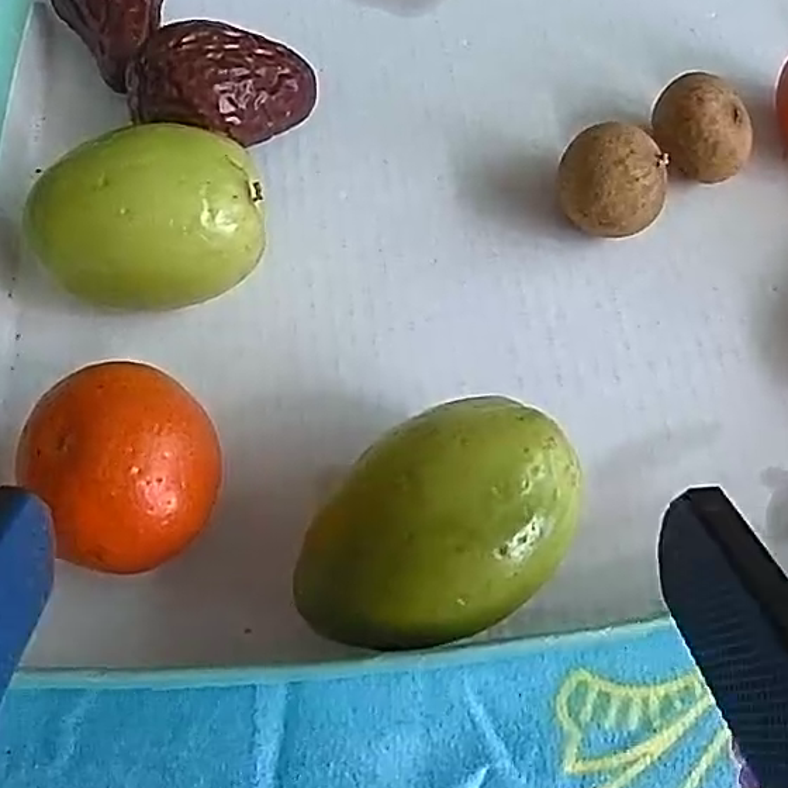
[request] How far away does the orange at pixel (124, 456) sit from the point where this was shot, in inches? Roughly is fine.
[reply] about 5 inches
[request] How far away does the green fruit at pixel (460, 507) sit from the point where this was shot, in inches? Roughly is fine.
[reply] about 5 inches
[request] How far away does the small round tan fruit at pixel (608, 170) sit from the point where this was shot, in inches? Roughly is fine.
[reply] about 7 inches
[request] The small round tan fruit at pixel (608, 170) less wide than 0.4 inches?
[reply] no
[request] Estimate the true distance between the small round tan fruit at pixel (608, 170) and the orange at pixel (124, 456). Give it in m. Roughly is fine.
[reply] about 0.11 metres
